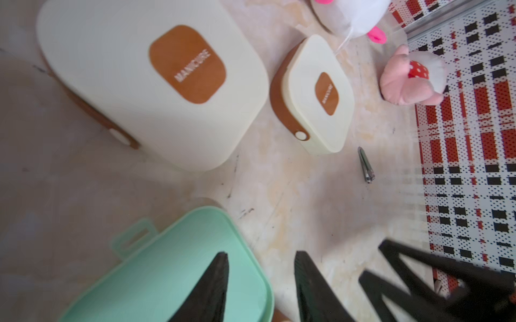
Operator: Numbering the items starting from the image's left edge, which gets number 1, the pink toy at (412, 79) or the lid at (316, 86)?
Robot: the lid
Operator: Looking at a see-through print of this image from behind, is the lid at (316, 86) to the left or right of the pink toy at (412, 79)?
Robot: right
